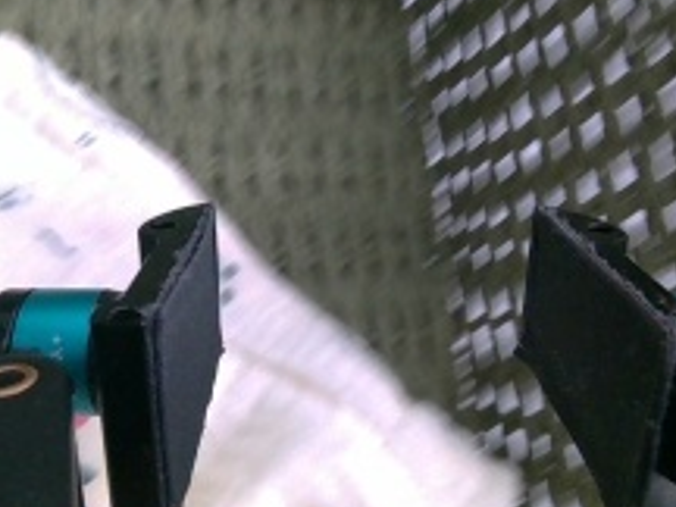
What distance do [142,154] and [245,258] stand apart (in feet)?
0.12

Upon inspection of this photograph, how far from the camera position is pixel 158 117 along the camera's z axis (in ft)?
0.55

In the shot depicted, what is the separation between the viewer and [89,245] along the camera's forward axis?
143 mm

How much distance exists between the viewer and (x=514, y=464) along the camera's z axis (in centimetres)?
18.4

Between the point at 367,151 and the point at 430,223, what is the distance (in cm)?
2.9

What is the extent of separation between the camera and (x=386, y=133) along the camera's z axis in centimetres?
20.5

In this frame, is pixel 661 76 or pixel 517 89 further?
pixel 517 89

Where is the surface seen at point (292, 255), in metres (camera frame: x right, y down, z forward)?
(-0.012, 0.000, 0.180)

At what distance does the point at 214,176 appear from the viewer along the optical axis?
17.3 cm

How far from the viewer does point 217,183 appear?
0.17 m

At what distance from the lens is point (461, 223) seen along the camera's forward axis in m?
0.20

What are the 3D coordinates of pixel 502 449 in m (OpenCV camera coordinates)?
(0.044, 0.053, 0.188)

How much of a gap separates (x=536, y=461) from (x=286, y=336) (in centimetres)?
7.2

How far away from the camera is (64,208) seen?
14.4cm

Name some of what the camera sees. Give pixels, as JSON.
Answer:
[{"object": "cloth", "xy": [32, 239]}]

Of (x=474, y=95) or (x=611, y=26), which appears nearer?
(x=611, y=26)

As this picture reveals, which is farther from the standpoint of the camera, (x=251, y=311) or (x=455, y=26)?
(x=455, y=26)

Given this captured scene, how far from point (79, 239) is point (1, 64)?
4.5 cm
